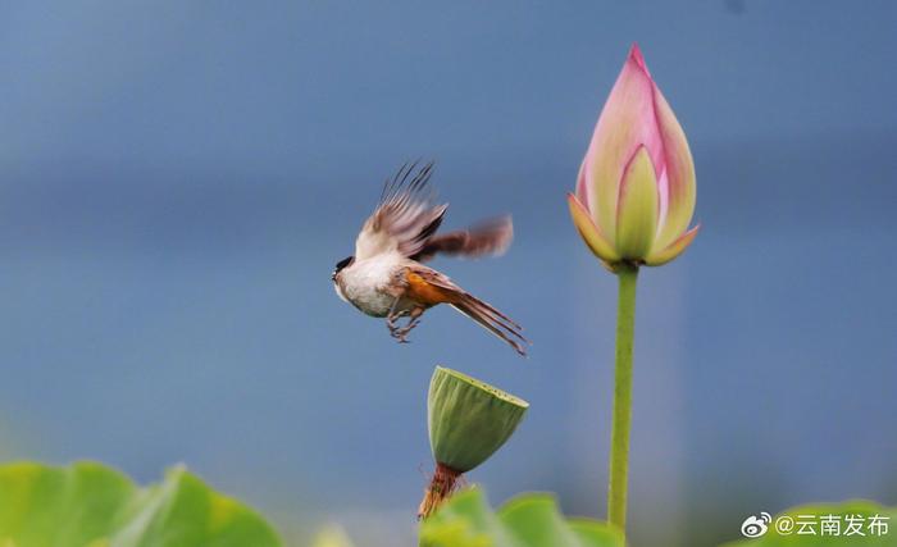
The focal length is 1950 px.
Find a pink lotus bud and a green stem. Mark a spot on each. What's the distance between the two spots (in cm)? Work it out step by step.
Pink lotus bud: pixel (634, 176), depth ≈ 148.4 cm
Green stem: pixel (623, 400), depth ≈ 135.5 cm
Gap across the image ≈ 16.4 cm
Depth gap = 148.4 − 135.5 = 12.9 cm
Straight-line distance = √(gap across the image² + depth gap²) = √(16.4² + 12.9²) = 20.9 cm
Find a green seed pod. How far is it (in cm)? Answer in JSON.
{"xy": [468, 419], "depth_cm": 146.3}
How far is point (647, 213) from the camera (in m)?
1.49
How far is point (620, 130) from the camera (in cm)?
147.6
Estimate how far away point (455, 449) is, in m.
1.49
